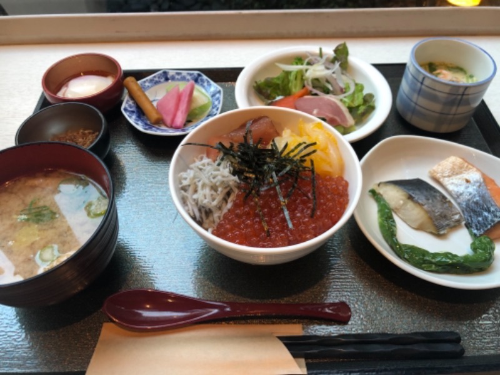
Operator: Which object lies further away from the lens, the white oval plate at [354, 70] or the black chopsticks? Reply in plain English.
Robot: The white oval plate, it's more distant.
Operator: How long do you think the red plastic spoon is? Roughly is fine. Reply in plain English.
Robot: 17 cm or so.
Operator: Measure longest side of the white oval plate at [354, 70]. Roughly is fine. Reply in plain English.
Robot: That's around 15 cm.
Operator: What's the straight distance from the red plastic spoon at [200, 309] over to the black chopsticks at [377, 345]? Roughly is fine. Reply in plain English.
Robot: Close to 12 cm.
